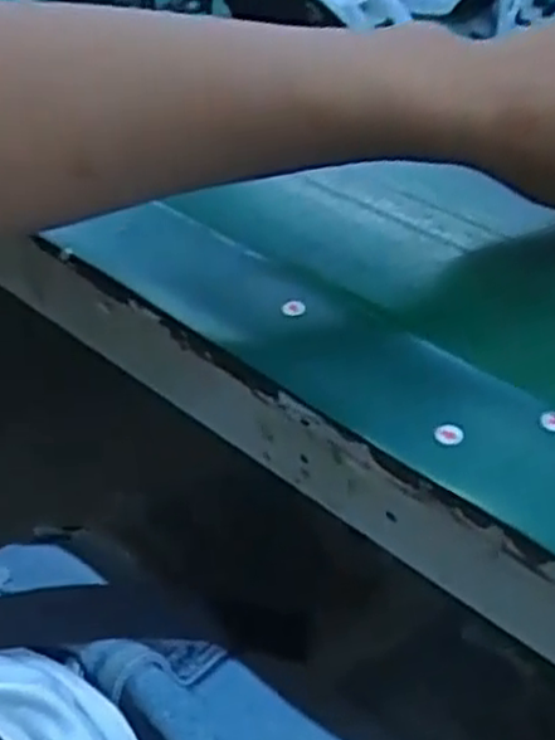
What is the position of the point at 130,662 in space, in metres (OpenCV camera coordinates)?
(-0.060, 0.121, 0.358)

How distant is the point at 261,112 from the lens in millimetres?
324

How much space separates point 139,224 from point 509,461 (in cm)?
20.1

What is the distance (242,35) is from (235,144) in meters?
0.04

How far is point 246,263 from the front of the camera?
0.36 metres

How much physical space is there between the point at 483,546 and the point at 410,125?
14.8 cm

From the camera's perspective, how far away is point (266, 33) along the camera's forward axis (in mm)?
315

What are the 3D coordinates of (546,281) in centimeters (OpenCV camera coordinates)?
(11.5, -3.7, 37.7)

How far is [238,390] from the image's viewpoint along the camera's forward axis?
329 mm

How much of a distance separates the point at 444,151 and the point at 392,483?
12.5 centimetres

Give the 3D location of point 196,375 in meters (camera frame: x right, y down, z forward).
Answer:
(-0.031, 0.003, 0.347)

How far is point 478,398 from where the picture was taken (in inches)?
11.45

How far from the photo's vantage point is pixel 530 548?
9.88 inches

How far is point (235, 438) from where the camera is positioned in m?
0.35

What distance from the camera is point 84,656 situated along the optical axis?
14.37 inches

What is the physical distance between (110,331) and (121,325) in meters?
0.01

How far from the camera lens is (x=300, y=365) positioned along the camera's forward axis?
0.32 metres
